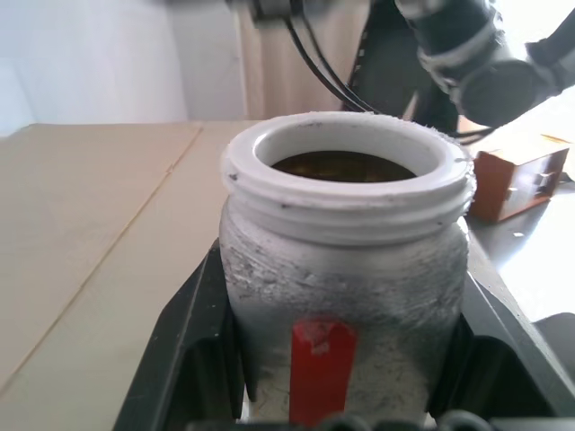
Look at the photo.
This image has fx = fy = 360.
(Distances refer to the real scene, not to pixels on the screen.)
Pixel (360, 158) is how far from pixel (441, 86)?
11.2 inches

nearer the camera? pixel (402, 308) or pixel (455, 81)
pixel (402, 308)

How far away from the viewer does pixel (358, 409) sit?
2.5 inches

